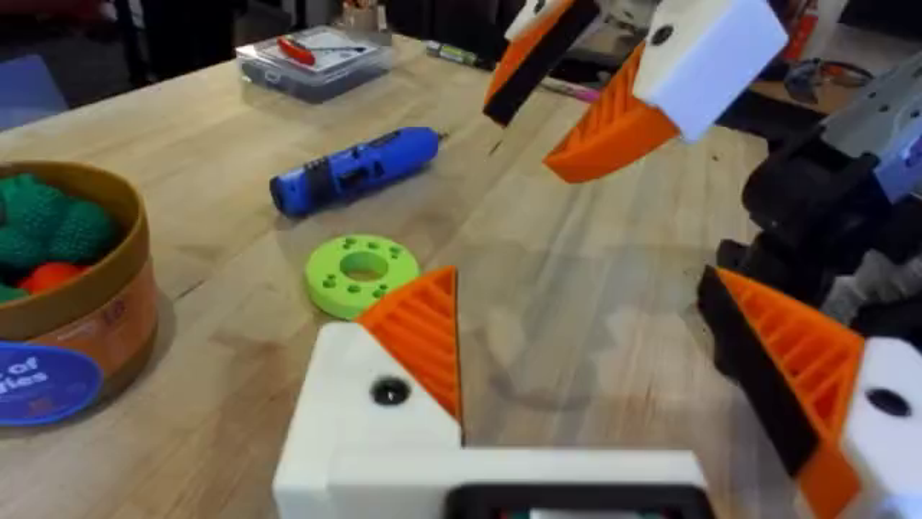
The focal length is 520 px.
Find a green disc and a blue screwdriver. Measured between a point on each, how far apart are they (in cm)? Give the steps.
Green disc: pixel (360, 265), depth ≈ 43.2 cm
Blue screwdriver: pixel (337, 178), depth ≈ 48.9 cm
Gap across the image ≈ 8.8 cm
Depth gap = 48.9 − 43.2 = 5.7 cm
Total distance = √(gap across the image² + depth gap²) = √(8.8² + 5.7²) = 10.5 cm
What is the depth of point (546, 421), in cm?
34.6
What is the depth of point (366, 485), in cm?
9.6
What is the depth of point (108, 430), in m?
0.296
